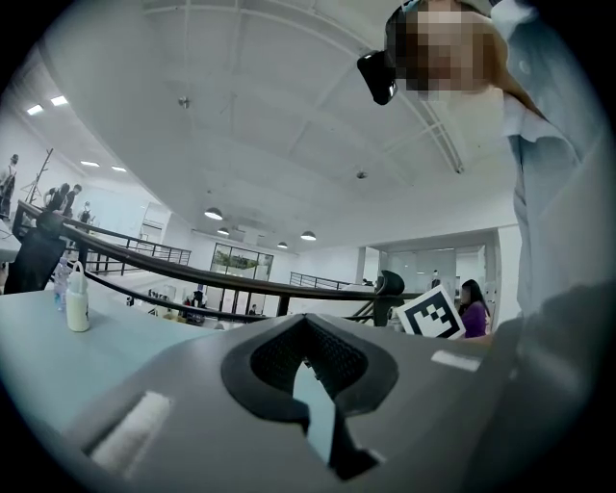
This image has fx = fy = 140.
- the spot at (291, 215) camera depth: 5.72 m
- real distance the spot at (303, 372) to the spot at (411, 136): 3.35 m
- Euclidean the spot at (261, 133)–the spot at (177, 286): 6.70 m
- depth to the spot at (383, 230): 3.59 m
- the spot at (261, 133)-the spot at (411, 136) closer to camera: The spot at (411, 136)
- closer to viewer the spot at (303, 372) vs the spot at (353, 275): The spot at (303, 372)
